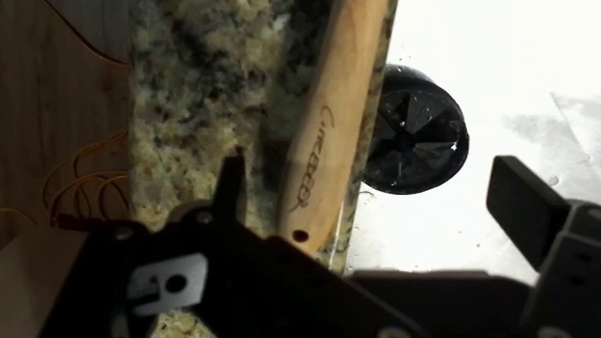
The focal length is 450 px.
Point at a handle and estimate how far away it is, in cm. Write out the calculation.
Position in the image: (323, 144)
Opposite edges: (317, 70), (368, 83)
Size in pixels = sqrt((368 - 317)^2 + (83 - 70)^2) = 53 px
Actual size: about 1.6 cm
Depth = focal length * actual size / size in pixels = 450 * 1.6 / 53 = 13.6 cm
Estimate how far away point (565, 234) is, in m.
0.103
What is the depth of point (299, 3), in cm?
15.3
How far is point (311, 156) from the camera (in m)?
0.148
